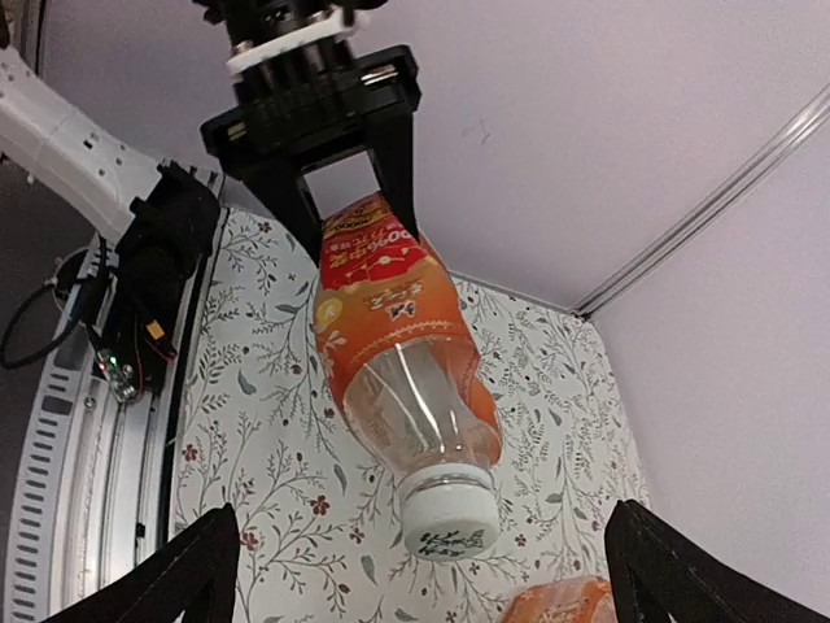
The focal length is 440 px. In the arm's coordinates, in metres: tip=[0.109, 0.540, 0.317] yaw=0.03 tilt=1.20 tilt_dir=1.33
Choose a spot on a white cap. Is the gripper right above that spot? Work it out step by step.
White cap: at (450, 519)
Spot straight below the gripper: (216, 573)
Offset right in the image: about 0.015 m
Offset up in the image: about 0.008 m
Image right, in the arm's axes = (cos(yaw), sin(yaw)) = (cos(0.03), sin(0.03)) = (1.000, 0.030)
Image up, in the arm's axes = (-sin(yaw), cos(yaw)) = (-0.030, 1.000)
Move = offset right * image right + offset up * image up = 0.015 * (1.000, 0.030) + 0.008 * (-0.030, 1.000) = (0.015, 0.008) m
New position = tip + move = (0.109, 0.540) + (0.015, 0.008) = (0.124, 0.548) m
Distance to move = sqrt(0.015^2 + 0.008^2) = 0.017 m
Lined up (within 0.02 m)? 0.017 < 0.02, so yes
